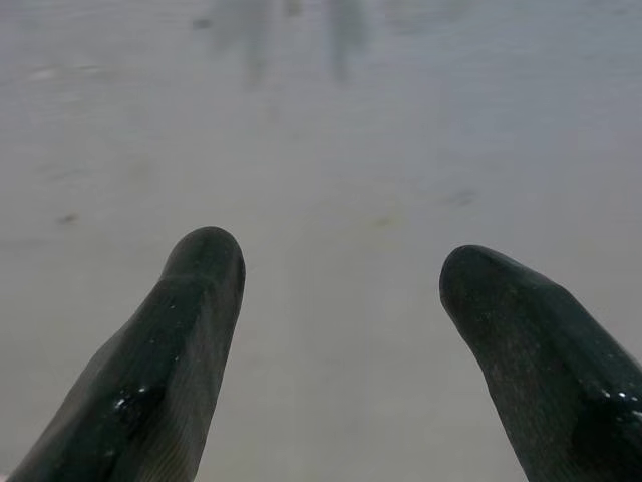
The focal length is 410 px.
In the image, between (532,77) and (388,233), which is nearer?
(532,77)

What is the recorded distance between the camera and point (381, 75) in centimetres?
35.7

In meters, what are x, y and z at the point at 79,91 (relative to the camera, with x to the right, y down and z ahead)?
(-0.217, -0.138, 0.371)

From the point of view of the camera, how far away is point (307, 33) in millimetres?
343

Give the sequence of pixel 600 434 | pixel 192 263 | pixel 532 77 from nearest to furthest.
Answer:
pixel 600 434 → pixel 192 263 → pixel 532 77

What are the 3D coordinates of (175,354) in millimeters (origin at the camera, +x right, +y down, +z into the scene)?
(-21, 17, 61)

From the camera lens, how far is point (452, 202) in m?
0.410

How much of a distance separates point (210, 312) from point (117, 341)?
0.052 feet

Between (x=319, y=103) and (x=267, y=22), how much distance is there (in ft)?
0.261

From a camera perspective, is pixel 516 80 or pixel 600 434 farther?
pixel 516 80

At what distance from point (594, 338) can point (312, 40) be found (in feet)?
1.123

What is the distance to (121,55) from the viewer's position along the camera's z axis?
355 mm

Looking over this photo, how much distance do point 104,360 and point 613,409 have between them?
2.87 inches

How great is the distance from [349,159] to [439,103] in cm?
9.6

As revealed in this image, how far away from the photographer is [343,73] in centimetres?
35.7

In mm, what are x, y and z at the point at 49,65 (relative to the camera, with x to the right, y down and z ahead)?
(-237, -157, 360)

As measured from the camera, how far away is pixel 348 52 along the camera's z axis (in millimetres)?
349

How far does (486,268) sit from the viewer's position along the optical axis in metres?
0.089

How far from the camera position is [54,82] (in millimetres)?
367

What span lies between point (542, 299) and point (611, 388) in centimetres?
1.9

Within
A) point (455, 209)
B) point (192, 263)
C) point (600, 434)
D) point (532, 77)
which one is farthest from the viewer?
point (455, 209)

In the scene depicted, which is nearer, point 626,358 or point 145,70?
point 626,358

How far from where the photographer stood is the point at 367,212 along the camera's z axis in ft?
1.375
